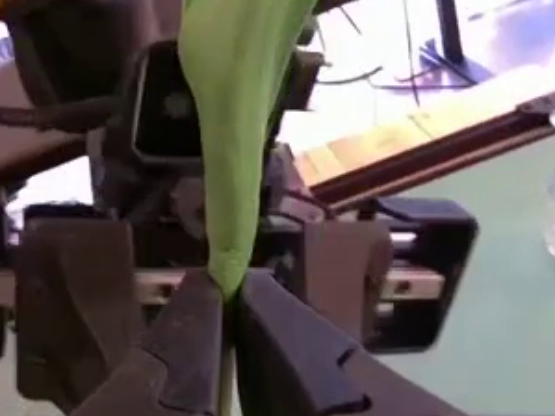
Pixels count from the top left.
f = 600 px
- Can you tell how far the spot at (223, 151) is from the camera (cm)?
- It's 9.8 centimeters away.
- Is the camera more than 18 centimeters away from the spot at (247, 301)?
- no
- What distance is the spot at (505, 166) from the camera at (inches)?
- 25.2 inches, roughly.
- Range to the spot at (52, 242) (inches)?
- That's 5.7 inches.
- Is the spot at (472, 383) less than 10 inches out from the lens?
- no
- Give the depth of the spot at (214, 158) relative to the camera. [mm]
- Its depth is about 98 millimeters.
